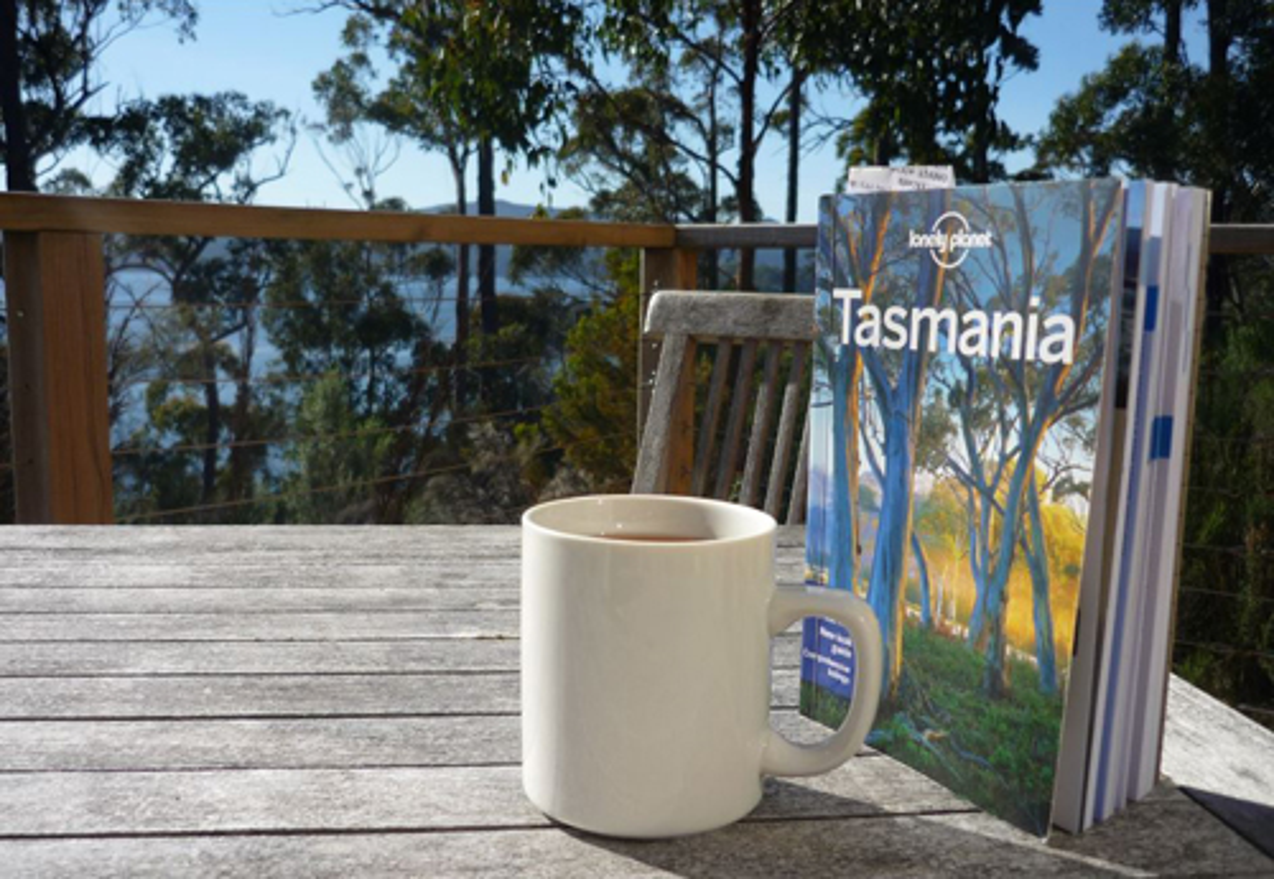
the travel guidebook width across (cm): 11
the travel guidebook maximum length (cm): 19
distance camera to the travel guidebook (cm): 55
